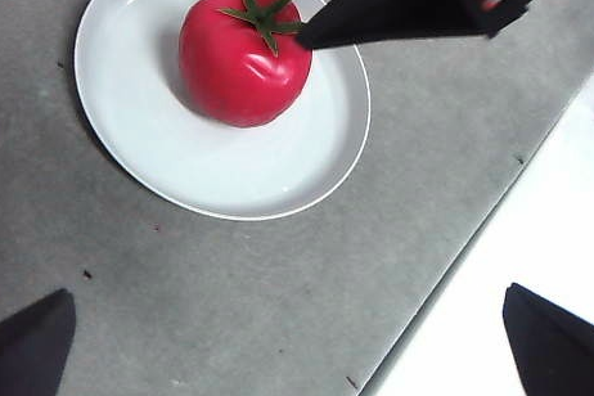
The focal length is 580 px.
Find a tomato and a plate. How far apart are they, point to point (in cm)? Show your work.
Tomato: pixel (237, 64), depth ≈ 31.2 cm
Plate: pixel (167, 148), depth ≈ 34.2 cm
Offset across the image ≈ 6.2 cm
Depth offset = 34.2 - 31.2 = 3.0 cm
Distance = sqrt(offset across the image^2 + depth offset^2) = sqrt(6.2^2 + 3.0^2) = 6.9 cm
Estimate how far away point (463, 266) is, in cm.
39.5
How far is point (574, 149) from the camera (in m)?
0.476
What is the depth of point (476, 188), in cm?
42.4
